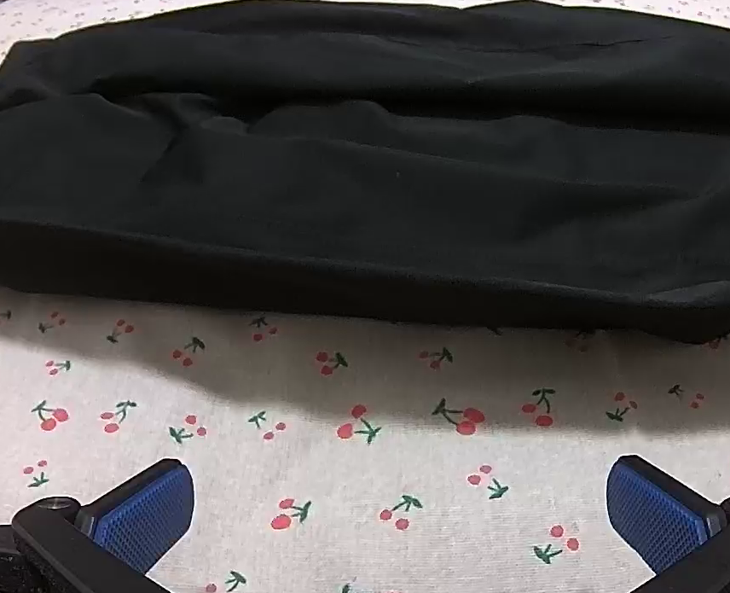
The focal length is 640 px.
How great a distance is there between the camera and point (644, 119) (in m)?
0.33

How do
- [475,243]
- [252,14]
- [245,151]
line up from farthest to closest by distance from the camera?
[252,14] > [245,151] > [475,243]

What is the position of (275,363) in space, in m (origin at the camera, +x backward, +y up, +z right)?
(-0.226, -0.024, -0.032)

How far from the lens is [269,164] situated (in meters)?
0.29

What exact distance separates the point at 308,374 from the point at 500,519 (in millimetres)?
85

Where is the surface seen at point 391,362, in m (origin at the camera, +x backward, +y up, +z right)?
(-0.222, -0.023, 0.009)

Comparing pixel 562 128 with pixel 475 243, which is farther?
pixel 562 128

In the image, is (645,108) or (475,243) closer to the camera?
(475,243)

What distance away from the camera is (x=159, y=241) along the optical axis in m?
0.20

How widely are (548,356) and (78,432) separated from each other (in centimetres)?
16.8

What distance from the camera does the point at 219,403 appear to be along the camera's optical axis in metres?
0.21

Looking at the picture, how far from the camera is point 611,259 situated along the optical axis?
0.799 ft

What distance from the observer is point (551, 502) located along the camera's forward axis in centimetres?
17.6

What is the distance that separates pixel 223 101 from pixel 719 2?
1.733 ft

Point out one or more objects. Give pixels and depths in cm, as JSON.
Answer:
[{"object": "black fabric pants", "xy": [402, 198], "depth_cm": 26.8}, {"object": "cherry-print bed sheet", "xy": [402, 471], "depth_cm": 18.9}]

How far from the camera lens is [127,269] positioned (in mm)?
220

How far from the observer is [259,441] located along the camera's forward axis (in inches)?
7.91

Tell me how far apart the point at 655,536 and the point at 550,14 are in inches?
16.73
